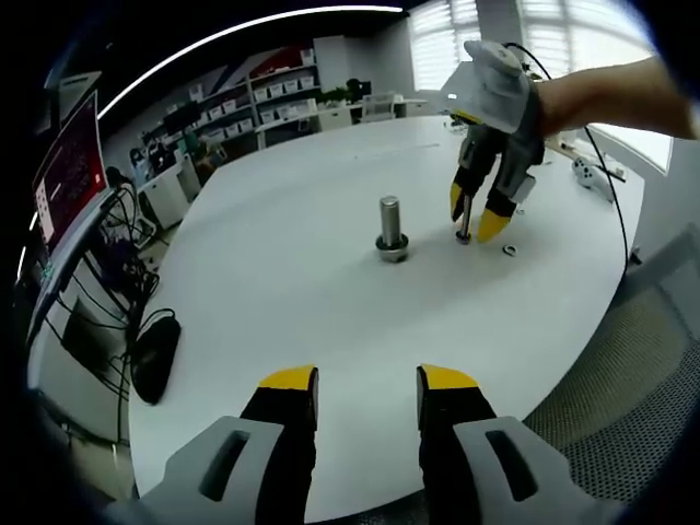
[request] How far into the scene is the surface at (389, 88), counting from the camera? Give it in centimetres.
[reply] 386.5 cm
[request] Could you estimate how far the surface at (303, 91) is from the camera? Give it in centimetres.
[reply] 402.7 cm
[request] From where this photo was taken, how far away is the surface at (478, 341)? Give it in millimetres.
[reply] 169 mm
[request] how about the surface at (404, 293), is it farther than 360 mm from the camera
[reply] no
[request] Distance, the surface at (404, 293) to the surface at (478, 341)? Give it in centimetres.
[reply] 8.4 cm
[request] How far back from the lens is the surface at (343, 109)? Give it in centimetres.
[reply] 261.8 cm
